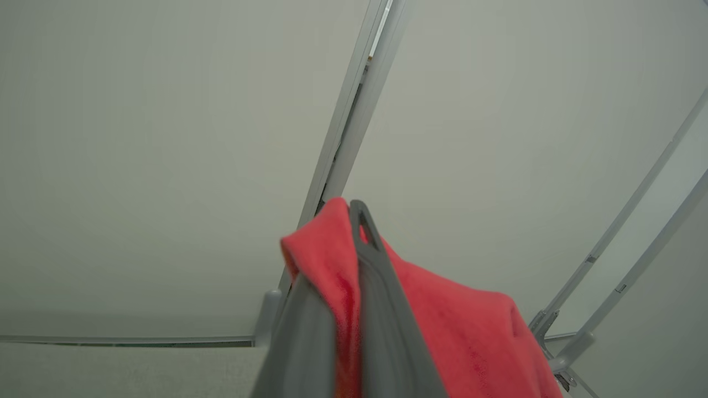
What's the depth to the point at x=370, y=128 in m? Just the number. 0.407
From the point at x=263, y=21, how far is the point at x=576, y=79 in m? Just the number. 0.567
How far away does the point at x=263, y=21 sit from the point where this was shot in m? Just the number. 0.327
Could you check which is nearer to the camera, the point at x=217, y=68 or the point at x=452, y=36? point at x=217, y=68
I'd like the distance from the camera to the point at x=586, y=30. I need it in m. Just the number. 0.471
From the camera's viewpoint, is the point at x=576, y=79 closer in than the point at x=176, y=245? no
How far is the point at x=370, y=128 to the point at x=586, y=30 in m? Just the number. 0.452
